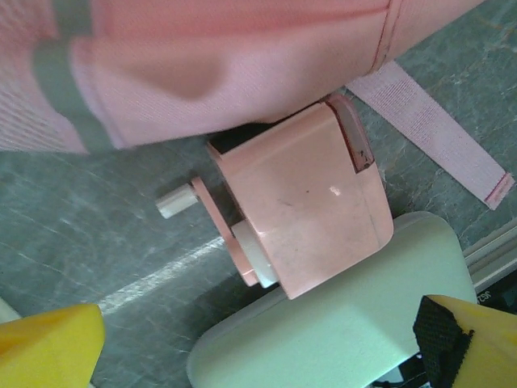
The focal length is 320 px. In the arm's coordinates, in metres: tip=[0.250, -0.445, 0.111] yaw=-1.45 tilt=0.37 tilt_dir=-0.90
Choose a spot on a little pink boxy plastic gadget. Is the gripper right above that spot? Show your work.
Little pink boxy plastic gadget: pixel (303, 213)
Spot straight below the gripper: (215, 230)
Offset right in the image ~ 0.032 m
Offset up in the image ~ 0.015 m
Image right, in the arm's axes = (cos(yaw), sin(yaw)) = (cos(-1.45), sin(-1.45)) = (0.121, -0.993)
Image up, in the arm's axes = (-sin(yaw), cos(yaw)) = (0.993, 0.121)
Move = offset right * image right + offset up * image up = 0.032 * (0.121, -0.993) + 0.015 * (0.993, 0.121) = (0.019, -0.030) m
New position = tip + move = (0.250, -0.445) + (0.019, -0.030) = (0.269, -0.475) m
Distance to move = sqrt(0.019**2 + (-0.030)**2) = 0.036 m
Lined up (within 0.02 m)? 0.036 >= 0.02, so no
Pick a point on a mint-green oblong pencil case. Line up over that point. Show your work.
Mint-green oblong pencil case: pixel (339, 324)
Spot straight below the gripper: (215, 230)
Offset right in the image ~ 0.059 m
Offset up in the image ~ -0.052 m
Image right, in the arm's axes = (cos(yaw), sin(yaw)) = (cos(-1.45), sin(-1.45)) = (0.121, -0.993)
Image up, in the arm's axes = (-sin(yaw), cos(yaw)) = (0.993, 0.121)
Move = offset right * image right + offset up * image up = 0.059 * (0.121, -0.993) + (-0.052) * (0.993, 0.121) = (-0.044, -0.065) m
New position = tip + move = (0.250, -0.445) + (-0.044, -0.065) = (0.206, -0.510) m
Distance to move = sqrt((-0.044)**2 + (-0.065)**2) = 0.078 m
Lined up before moving (within 0.02 m)? 0.078 >= 0.02, so no
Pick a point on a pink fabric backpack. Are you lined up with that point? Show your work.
Pink fabric backpack: pixel (203, 65)
Spot straight below the gripper: (215, 230)
Offset right in the image ~ -0.009 m
Offset up in the image ~ 0.071 m
Image right, in the arm's axes = (cos(yaw), sin(yaw)) = (cos(-1.45), sin(-1.45)) = (0.121, -0.993)
Image up, in the arm's axes = (-sin(yaw), cos(yaw)) = (0.993, 0.121)
Move = offset right * image right + offset up * image up = -0.009 * (0.121, -0.993) + 0.071 * (0.993, 0.121) = (0.069, 0.018) m
New position = tip + move = (0.250, -0.445) + (0.069, 0.018) = (0.319, -0.427) m
Distance to move = sqrt(0.069**2 + 0.018**2) = 0.071 m
Lined up (within 0.02 m)? 0.071 >= 0.02, so no
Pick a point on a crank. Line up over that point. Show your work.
Crank: pixel (174, 203)
Spot straight below the gripper: (215, 230)
Offset right in the image ~ -0.018 m
Offset up in the image ~ 0.012 m
Image right, in the arm's axes = (cos(yaw), sin(yaw)) = (cos(-1.45), sin(-1.45)) = (0.121, -0.993)
Image up, in the arm's axes = (-sin(yaw), cos(yaw)) = (0.993, 0.121)
Move = offset right * image right + offset up * image up = -0.018 * (0.121, -0.993) + 0.012 * (0.993, 0.121) = (0.010, 0.019) m
New position = tip + move = (0.250, -0.445) + (0.010, 0.019) = (0.260, -0.426) m
Distance to move = sqrt(0.010**2 + 0.019**2) = 0.021 m
Lined up before moving (within 0.02 m)? 0.021 >= 0.02, so no
